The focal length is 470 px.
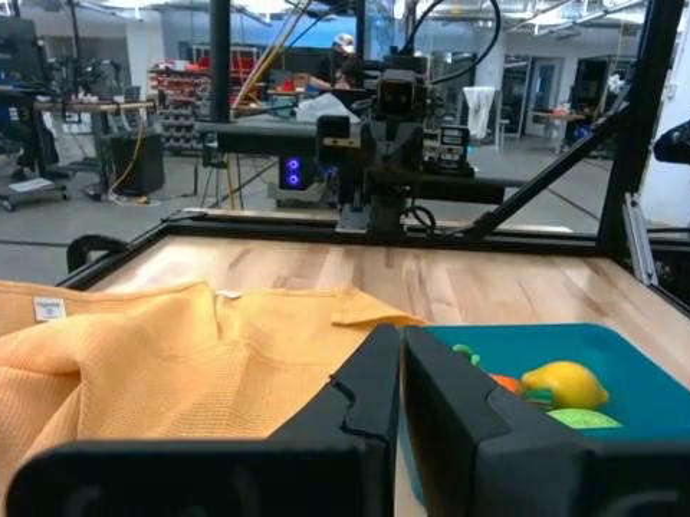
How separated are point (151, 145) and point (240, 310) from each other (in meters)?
3.691

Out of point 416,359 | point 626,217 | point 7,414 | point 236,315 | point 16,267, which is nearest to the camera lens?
point 416,359

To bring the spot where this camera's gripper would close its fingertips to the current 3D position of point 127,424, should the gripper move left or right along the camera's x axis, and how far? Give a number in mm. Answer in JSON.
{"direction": "left", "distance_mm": 166}

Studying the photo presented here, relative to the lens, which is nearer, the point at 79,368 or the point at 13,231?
the point at 79,368

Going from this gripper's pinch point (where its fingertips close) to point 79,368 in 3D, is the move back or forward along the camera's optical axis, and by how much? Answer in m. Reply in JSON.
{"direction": "forward", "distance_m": 0.229}

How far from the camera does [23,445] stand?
299 mm

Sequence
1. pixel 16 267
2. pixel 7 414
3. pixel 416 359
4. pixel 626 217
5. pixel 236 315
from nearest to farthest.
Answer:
pixel 416 359, pixel 7 414, pixel 236 315, pixel 626 217, pixel 16 267

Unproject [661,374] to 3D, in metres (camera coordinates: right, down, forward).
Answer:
(0.226, 0.083, 0.322)

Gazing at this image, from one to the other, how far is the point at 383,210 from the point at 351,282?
0.599ft

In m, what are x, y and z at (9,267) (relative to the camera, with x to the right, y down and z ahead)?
(-1.768, 0.050, 2.476)

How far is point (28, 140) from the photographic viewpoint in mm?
3759

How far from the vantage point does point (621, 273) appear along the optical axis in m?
0.680

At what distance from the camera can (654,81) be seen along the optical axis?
2.054 feet

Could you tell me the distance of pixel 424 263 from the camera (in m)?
0.704

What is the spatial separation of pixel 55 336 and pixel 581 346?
0.425 meters

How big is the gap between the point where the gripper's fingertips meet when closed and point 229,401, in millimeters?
281

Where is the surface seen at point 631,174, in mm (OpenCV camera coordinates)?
(429, -126, 682)

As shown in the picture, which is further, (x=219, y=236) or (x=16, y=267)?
(x=16, y=267)

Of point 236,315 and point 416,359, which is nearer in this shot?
point 416,359

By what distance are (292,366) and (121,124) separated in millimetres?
4044

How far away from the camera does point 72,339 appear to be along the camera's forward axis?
1.175ft

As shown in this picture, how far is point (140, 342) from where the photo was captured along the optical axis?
380 millimetres

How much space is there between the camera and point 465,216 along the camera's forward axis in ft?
2.721

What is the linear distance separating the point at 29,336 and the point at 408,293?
1.339ft

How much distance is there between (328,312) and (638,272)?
18.48 inches

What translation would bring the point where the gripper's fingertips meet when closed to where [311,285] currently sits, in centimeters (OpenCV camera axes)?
(-5.8, 1.5, 51.2)

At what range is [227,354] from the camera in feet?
1.326
